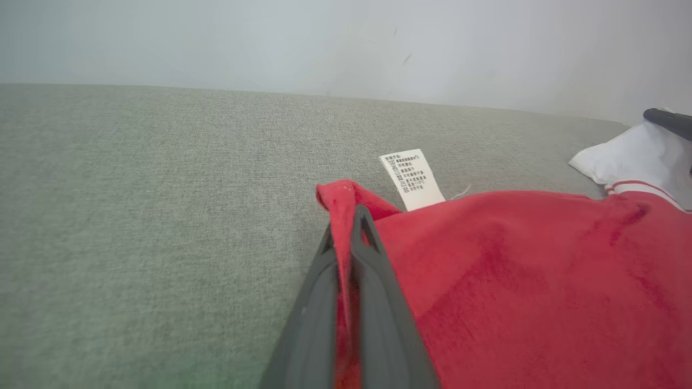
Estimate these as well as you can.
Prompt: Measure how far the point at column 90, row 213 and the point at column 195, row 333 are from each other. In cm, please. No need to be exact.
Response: Around 8cm.

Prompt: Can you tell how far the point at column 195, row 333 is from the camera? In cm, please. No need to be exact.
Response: The depth is 10cm.

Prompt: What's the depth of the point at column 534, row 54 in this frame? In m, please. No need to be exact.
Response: Maybe 0.47m.

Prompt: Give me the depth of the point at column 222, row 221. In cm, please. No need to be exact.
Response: Roughly 13cm from the viewpoint.

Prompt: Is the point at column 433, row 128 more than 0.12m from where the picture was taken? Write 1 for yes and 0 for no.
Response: 1

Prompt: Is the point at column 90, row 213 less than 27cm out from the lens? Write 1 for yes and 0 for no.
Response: 1

